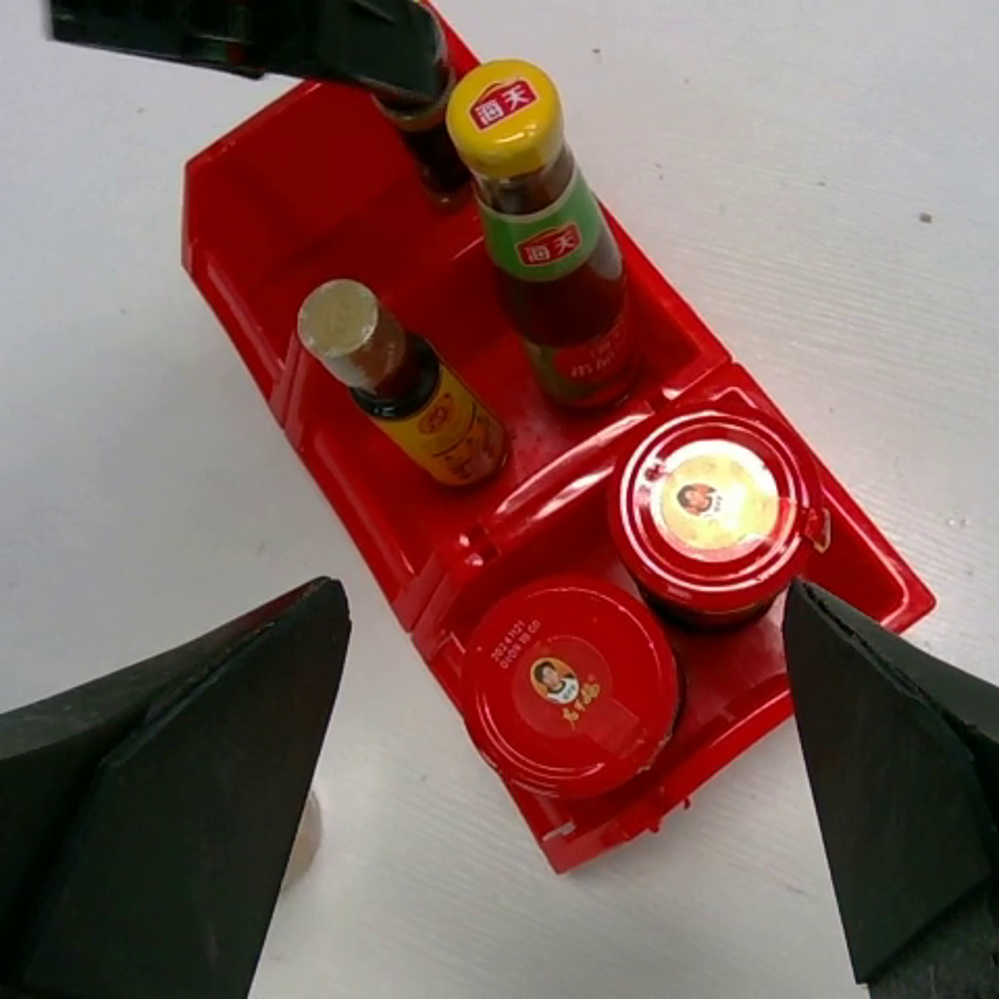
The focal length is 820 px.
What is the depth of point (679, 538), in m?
0.247
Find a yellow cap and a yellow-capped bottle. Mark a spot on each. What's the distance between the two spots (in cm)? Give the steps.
Yellow cap: pixel (506, 123), depth ≈ 22.9 cm
Yellow-capped bottle: pixel (552, 248), depth ≈ 27.3 cm
Difference across the image ≈ 2.4 cm
Depth difference = 27.3 − 22.9 = 4.4 cm
Total distance = √(difference across the image² + depth difference²) = √(2.4² + 4.4²) = 5.0 cm
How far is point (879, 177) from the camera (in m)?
0.419
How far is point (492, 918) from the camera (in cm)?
35.9
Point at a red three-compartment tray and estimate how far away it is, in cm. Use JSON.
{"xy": [302, 198], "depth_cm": 42.8}
